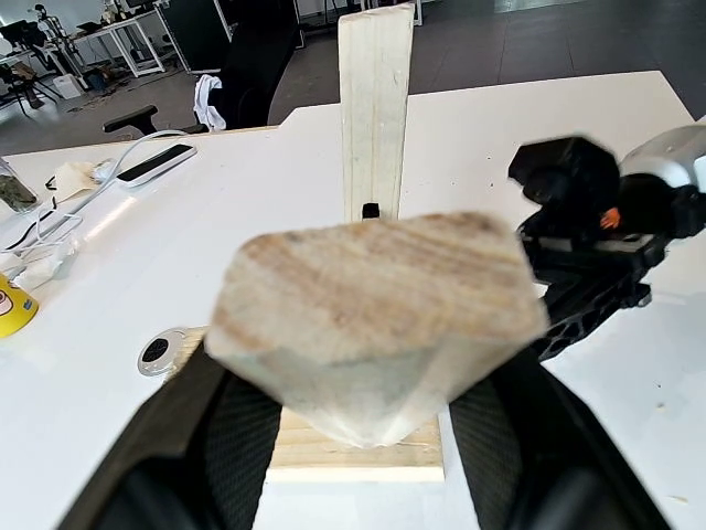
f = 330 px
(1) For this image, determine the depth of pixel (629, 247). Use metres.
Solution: 0.182
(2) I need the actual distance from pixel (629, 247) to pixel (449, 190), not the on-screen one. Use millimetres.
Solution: 249
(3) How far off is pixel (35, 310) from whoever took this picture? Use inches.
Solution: 15.2
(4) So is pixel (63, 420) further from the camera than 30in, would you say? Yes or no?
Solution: no
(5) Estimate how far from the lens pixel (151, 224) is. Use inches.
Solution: 18.4
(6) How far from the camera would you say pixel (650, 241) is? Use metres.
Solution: 0.183
